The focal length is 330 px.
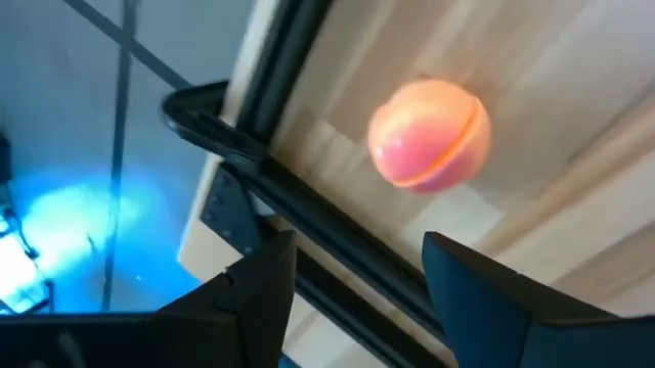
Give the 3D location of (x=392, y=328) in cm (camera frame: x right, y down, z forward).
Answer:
(4.7, 10.7, 25.0)

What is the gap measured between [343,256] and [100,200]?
2.221m

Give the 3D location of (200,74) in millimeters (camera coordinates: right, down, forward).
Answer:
(-524, -456, 1327)

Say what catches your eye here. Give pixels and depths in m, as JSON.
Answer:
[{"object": "pink-orange ball", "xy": [430, 135], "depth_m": 0.159}]

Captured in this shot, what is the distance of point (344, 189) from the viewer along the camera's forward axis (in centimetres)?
23.4

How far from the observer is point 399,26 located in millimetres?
174

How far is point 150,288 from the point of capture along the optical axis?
2.076 m

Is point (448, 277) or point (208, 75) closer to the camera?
point (448, 277)

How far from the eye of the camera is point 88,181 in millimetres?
1958

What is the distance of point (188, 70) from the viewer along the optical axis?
135.0 cm

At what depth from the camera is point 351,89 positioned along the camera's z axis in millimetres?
202

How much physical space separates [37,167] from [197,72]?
5.639 ft

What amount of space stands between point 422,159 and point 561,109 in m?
0.068

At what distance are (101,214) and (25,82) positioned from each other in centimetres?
85.8

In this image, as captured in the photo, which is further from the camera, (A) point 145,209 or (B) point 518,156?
(A) point 145,209

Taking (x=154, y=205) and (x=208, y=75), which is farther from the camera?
(x=154, y=205)

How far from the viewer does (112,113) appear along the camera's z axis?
160.9cm

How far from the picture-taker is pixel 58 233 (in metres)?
2.412
